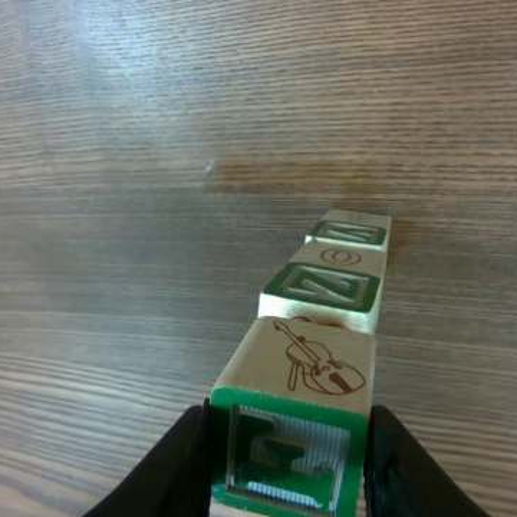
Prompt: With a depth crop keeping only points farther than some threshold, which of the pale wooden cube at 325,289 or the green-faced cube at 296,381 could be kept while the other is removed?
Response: The pale wooden cube

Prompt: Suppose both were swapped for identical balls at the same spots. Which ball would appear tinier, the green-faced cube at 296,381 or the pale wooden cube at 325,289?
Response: The pale wooden cube

